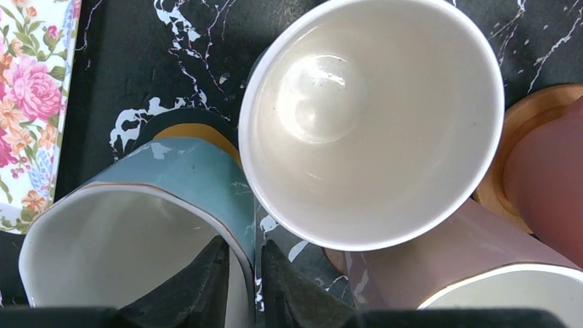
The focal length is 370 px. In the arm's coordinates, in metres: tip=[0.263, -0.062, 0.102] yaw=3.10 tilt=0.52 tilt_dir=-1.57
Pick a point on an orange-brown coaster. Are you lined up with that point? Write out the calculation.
Orange-brown coaster: pixel (540, 109)
Where the gripper would land: (243, 246)
Gap right in the image ≈ 0.162 m
Gap up in the image ≈ 0.047 m
Image right, in the arm's axes = (cos(yaw), sin(yaw)) = (cos(3.10), sin(3.10)) = (-0.999, 0.042)
Image up, in the arm's axes = (-sin(yaw), cos(yaw)) = (-0.042, -0.999)
Move = gap right × image right + gap up × image up = 0.162 × (-0.999, 0.042) + 0.047 × (-0.042, -0.999) = (-0.164, -0.040) m
Goal = tip + move = (0.263, -0.062) + (-0.164, -0.040) = (0.099, -0.102) m
Distance to move = √((-0.164)² + (-0.040)²) = 0.169 m
Lined up (within 0.02 m)? 0.169 ≥ 0.02, so no
